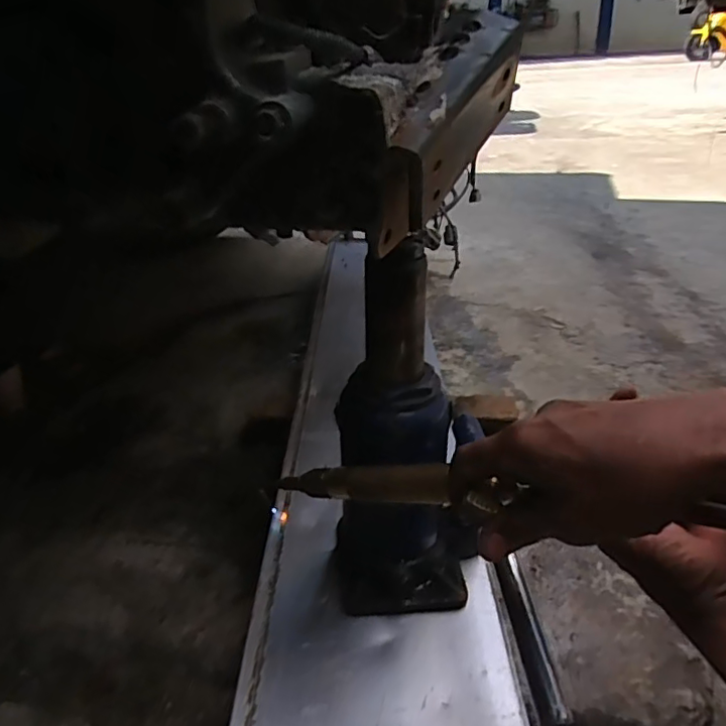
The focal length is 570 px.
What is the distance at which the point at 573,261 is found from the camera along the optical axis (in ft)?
5.140

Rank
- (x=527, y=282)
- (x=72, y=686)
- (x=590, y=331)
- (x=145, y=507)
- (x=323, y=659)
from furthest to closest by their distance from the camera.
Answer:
(x=527, y=282) > (x=590, y=331) > (x=145, y=507) > (x=72, y=686) > (x=323, y=659)

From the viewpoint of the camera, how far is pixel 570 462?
287 mm

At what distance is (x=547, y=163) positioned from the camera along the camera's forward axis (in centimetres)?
270.6

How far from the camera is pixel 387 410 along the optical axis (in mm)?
449

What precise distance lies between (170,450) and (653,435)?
0.756 m

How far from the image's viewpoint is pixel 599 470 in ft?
0.917

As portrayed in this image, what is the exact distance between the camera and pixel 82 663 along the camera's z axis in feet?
1.988

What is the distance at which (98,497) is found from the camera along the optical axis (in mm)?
818

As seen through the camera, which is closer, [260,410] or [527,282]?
[260,410]

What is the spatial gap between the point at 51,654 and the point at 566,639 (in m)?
0.539

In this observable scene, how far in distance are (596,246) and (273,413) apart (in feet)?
4.026

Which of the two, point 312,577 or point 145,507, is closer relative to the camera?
point 312,577

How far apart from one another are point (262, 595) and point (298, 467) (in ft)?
0.679

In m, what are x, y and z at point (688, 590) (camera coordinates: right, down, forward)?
(0.197, 0.138, 0.348)

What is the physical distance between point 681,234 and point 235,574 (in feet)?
5.489

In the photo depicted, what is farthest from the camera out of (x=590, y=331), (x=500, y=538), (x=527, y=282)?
(x=527, y=282)

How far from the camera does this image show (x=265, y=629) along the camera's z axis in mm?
489

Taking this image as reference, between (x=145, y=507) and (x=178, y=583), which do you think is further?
(x=145, y=507)

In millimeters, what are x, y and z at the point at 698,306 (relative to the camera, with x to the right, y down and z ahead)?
(773, -131, 1323)

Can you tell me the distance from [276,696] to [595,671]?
308mm

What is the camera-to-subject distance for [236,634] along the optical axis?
1.972 feet

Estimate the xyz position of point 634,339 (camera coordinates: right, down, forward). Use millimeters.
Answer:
(560, -49, 1183)
